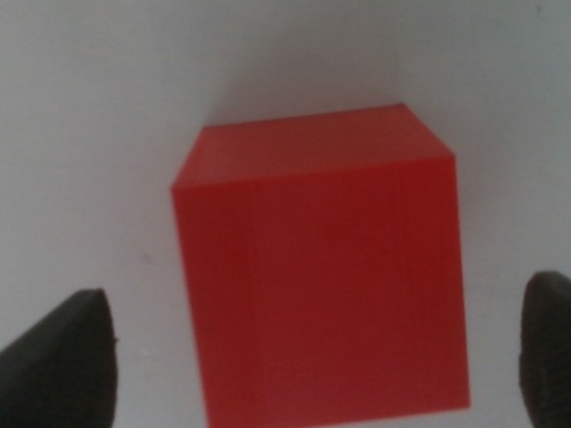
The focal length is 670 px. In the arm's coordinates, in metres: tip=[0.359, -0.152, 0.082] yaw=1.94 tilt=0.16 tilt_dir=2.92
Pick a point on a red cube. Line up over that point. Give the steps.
Red cube: at (321, 263)
Where the gripper would land: (322, 323)
Gap right in the image ≈ 0.001 m
Gap up in the image ≈ 0.011 m
Image right, in the arm's axes = (cos(yaw), sin(yaw)) = (cos(1.94), sin(1.94)) = (-0.361, 0.933)
Image up, in the arm's axes = (-sin(yaw), cos(yaw)) = (-0.933, -0.361)
Move = gap right × image right + gap up × image up = 0.001 × (-0.361, 0.933) + 0.011 × (-0.933, -0.361) = (-0.011, -0.003) m
Goal = tip + move = (0.359, -0.152) + (-0.011, -0.003) = (0.348, -0.155) m
Distance to move = √((-0.011)² + (-0.003)²) = 0.011 m
Lined up to begin with (within 0.02 m)? 0.011 < 0.02, so yes
